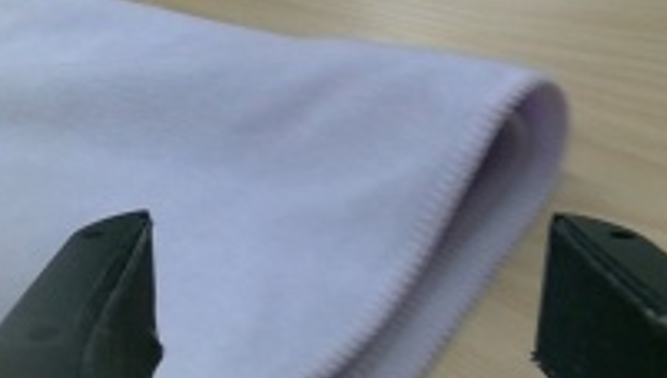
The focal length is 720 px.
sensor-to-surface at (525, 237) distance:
0.215 meters.
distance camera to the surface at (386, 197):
0.218 meters.
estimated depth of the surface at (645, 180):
0.224 meters.
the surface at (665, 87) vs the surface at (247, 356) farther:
The surface at (665, 87).
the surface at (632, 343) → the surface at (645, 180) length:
0.156 meters.
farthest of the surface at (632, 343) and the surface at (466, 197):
The surface at (466, 197).
